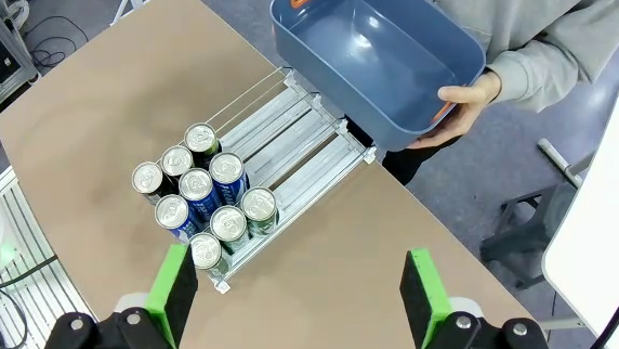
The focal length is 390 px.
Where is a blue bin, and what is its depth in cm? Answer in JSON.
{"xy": [378, 50], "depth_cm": 59.9}
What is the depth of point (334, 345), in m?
0.60
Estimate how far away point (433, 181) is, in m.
1.69
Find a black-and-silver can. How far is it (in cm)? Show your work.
Position in the image: (229, 224)
Edge pixels: (218, 239), (243, 215)
Size in the image = √((243 − 218)² + (239 − 215)²) = 35 px
Actual size ≈ 5.0 cm
Distance = focal length × actual size / size in the image = 390 × 5.0 / 35 = 55.7 cm
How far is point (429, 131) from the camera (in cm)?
51.3
